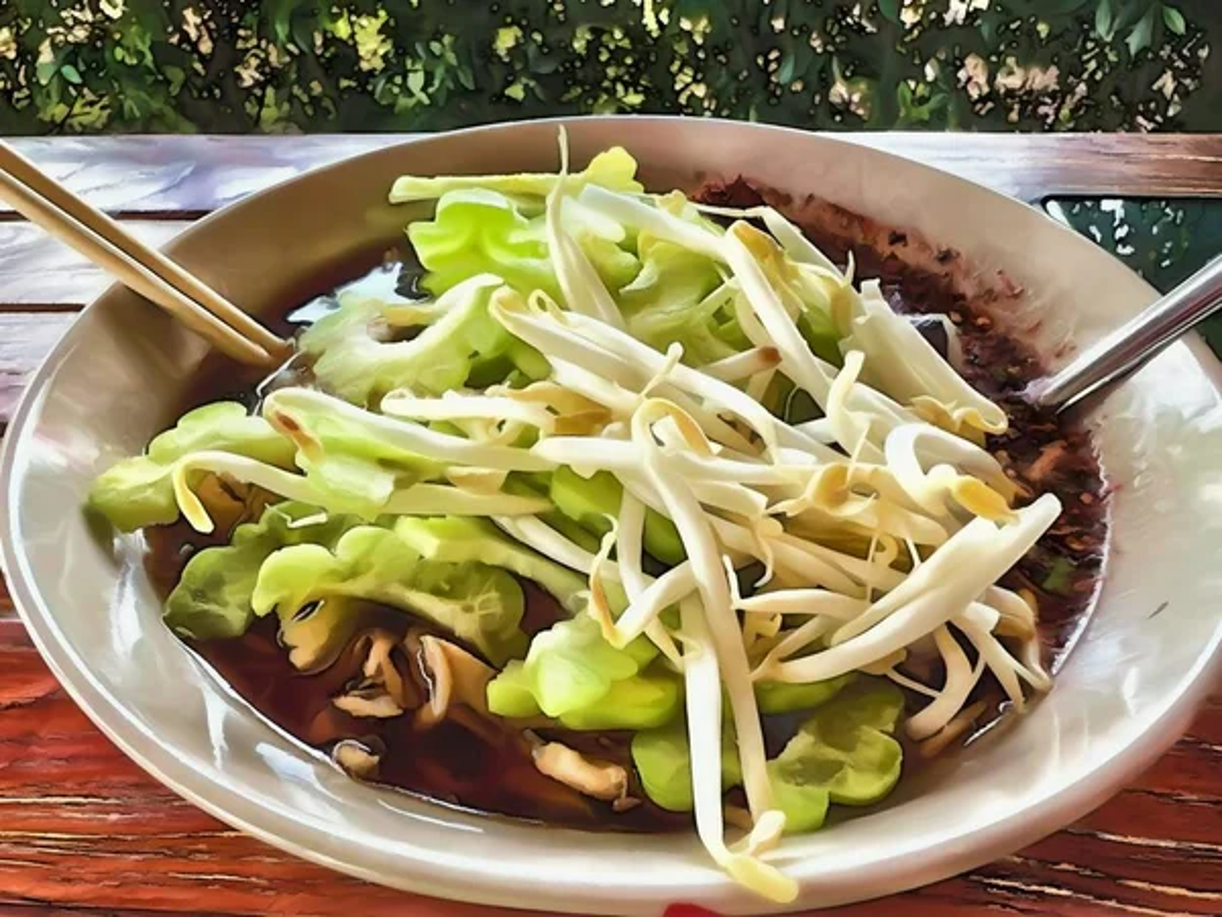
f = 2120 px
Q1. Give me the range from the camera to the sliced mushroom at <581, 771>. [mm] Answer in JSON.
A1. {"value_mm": 376}

